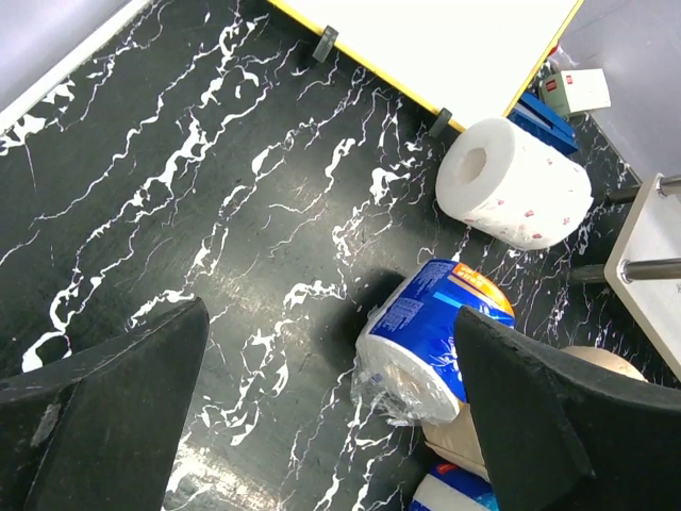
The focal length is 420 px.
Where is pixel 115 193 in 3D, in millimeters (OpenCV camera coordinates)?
(-167, -50, 319)

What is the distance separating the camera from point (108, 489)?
8.6 centimetres

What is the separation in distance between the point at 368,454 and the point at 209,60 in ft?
1.279

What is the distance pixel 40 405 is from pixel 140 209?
11.27 inches

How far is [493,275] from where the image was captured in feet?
1.631

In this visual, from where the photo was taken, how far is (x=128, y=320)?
0.315m

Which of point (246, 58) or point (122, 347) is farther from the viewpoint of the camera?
point (246, 58)

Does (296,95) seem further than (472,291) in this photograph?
Yes

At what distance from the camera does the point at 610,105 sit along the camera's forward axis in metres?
0.620

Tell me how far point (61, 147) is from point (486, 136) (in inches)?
14.74

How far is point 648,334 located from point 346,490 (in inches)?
17.80

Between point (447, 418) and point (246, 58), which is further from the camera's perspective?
point (246, 58)

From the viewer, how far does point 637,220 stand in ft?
1.768

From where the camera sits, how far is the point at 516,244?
0.454 meters

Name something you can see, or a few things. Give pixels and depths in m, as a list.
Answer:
- blue-wrapped roll [420, 341]: 0.328 m

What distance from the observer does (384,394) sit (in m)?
0.348

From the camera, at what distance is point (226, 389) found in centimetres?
34.3

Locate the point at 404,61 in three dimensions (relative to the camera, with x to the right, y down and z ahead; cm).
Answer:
(7.1, -19.4, 40.9)
